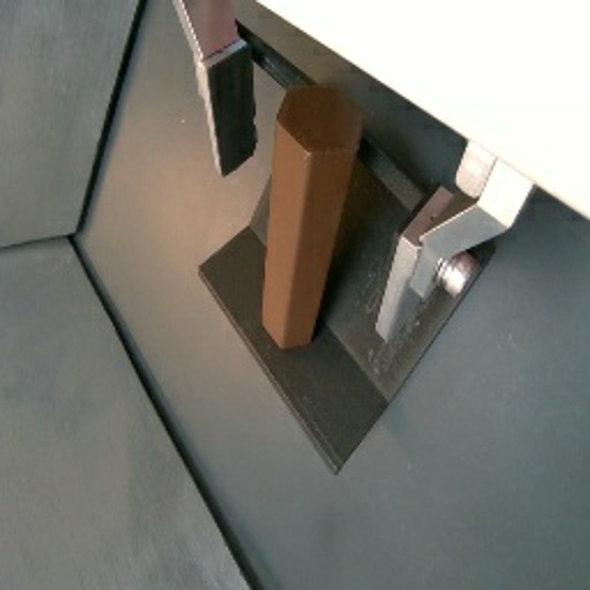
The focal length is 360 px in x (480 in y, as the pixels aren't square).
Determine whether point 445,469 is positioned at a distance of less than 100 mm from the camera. no
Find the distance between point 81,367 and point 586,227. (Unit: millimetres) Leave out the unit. 352
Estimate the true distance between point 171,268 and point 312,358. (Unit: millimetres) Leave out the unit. 145
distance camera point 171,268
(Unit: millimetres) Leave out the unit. 288
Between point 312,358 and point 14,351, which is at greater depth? point 14,351
